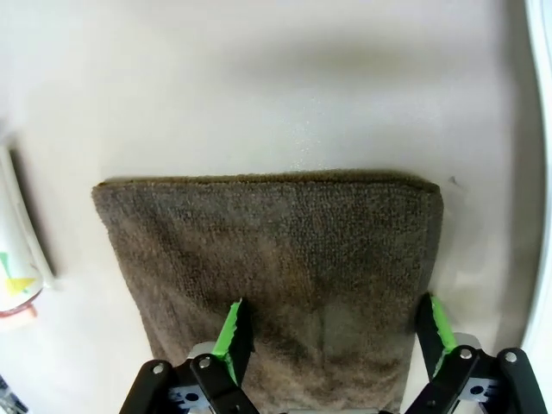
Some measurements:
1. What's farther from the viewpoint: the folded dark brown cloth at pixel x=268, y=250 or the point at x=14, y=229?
The point at x=14, y=229 is farther.
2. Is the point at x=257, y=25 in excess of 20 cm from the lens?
nope
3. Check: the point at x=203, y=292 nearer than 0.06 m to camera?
nope
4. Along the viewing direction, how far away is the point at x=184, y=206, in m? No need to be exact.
That's 0.14 m.
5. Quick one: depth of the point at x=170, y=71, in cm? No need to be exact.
Approximately 12 cm.
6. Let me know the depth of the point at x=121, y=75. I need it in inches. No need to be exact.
It's roughly 5 in from the lens.
